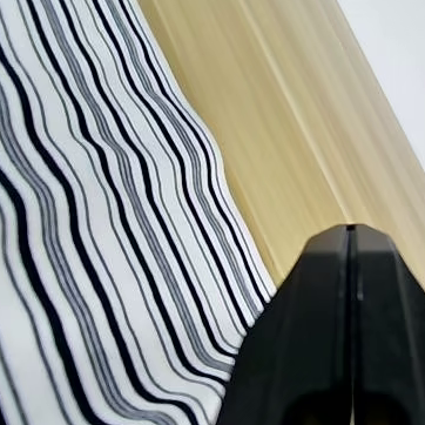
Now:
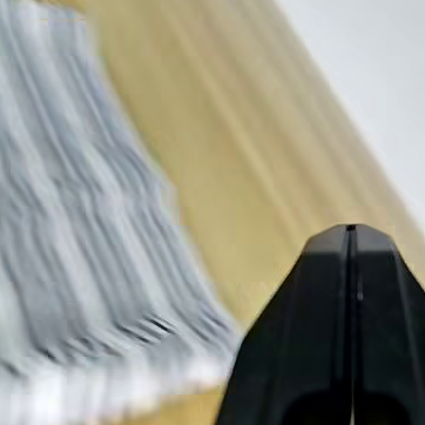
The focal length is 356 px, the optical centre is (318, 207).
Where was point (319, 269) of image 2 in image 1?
on the gripper
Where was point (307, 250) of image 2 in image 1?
on the gripper
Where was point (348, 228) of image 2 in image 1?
on the gripper
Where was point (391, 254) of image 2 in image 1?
on the gripper
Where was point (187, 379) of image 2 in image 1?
out of view
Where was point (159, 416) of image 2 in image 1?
out of view
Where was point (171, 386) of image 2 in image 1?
out of view
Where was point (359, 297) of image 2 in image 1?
on the gripper
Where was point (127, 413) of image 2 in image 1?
out of view
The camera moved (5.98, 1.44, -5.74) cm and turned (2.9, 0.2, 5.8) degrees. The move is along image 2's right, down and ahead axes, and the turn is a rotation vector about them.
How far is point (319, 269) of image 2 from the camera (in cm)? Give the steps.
Match in image 1: it moves with the camera, so can't triangulate
Depth by eye ≈ 7.2 cm
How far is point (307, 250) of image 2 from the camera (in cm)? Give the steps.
Match in image 1: it moves with the camera, so can't triangulate
Depth by eye ≈ 7.6 cm
